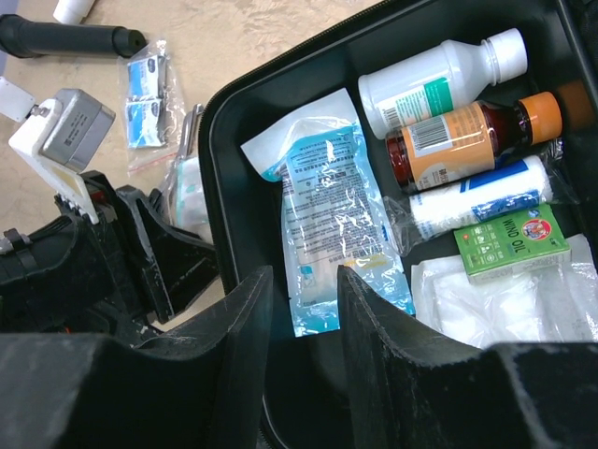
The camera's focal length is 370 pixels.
Compute the distance between the fingertips and the green box at pixel (x=524, y=240). Give it in millimetres. Answer: approximately 149 mm
Between the white bottle at pixel (x=443, y=79) and the orange-capped bottle at pixel (x=449, y=147), which lies closer to the gripper fingers? Answer: the orange-capped bottle
